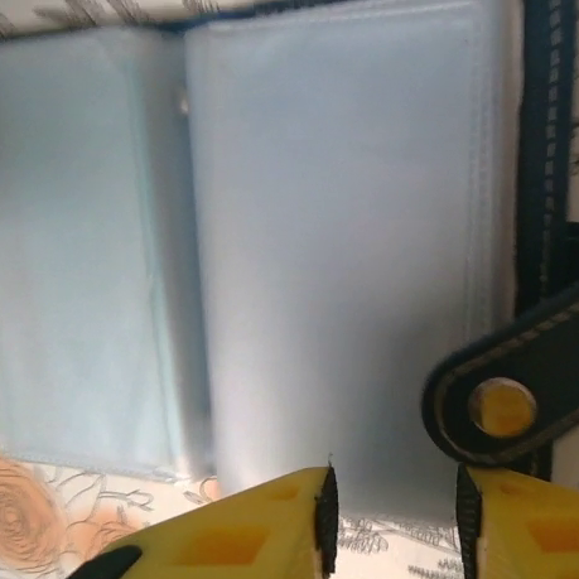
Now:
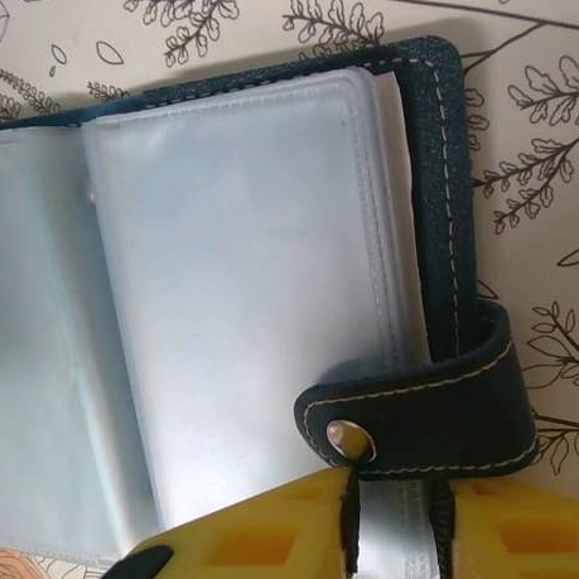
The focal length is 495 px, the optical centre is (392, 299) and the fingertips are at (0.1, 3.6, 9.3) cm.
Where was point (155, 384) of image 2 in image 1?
[225, 295]
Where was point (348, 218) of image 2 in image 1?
[453, 141]
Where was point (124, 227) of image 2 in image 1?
[216, 135]
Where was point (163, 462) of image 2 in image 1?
[223, 381]
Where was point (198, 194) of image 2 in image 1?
[303, 108]
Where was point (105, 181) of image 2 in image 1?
[206, 89]
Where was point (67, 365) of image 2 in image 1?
[146, 270]
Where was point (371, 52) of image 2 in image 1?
out of view
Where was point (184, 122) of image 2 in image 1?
[301, 33]
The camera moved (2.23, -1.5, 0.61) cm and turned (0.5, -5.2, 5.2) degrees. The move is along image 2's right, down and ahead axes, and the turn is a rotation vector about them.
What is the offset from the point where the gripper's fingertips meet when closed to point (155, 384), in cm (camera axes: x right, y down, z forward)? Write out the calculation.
Match in image 1: (225, 295)
Lens distortion: small
With the camera's turn undone = (225, 295) rotated by (-0.5, 5.2, -5.2) degrees = (274, 312)
Parallax in x = 274 - 155 = 119 px
Pixels from centre = 274 - 392 = -118 px
Depth = (focal length · move right - pixels from centre · move ahead) / parallax = (495 · 2.23 - (-118) · 0.61) / 119 = (1103.85 - (-71.98)) / 119 = 1175.83 / 119 = 9.9 cm
Right of the camera = (x - centre x) · depth / focal length = (155 - 392) · 9.9 / 495 = -4.7 cm
Down from the camera = (y - centre y) · depth / focal length = (384 - 299) · 9.9 / 495 = 1.7 cm
From the fingertips = (right, down, depth) - fingertips = (-4.7, 1.7, 9.9) - (0.1, 3.6, 9.3) = (-4.8, -1.9, 0.6) cm
Between the fingers? maybe
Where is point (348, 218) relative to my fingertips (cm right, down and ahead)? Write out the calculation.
Match in image 1: (453, 141)
Lens distortion: small
With the camera's turn undone = (453, 141) rotated by (-0.5, 5.2, -5.2) degrees = (484, 137)
Parallax in x = 484 - 348 = 136 px
Pixels from centre = 484 - 392 = 92 px
Depth = (focal length · move right - pixels from centre · move ahead) / parallax = (495 · 2.23 - 92 · 0.61) / 136 = (1103.85 - 56.12) / 136 = 1047.73 / 136 = 7.7 cm
Right of the camera = (x - centre x) · depth / focal length = (348 - 392) · 7.7 / 495 = -0.7 cm
Down from the camera = (y - centre y) · depth / focal length = (218 - 299) · 7.7 / 495 = -1.3 cm
From the fingertips = (right, down, depth) - fingertips = (-0.7, -1.3, 7.7) - (0.1, 3.6, 9.3) = (-0.8, -4.9, -1.6) cm
Between the fingers? no
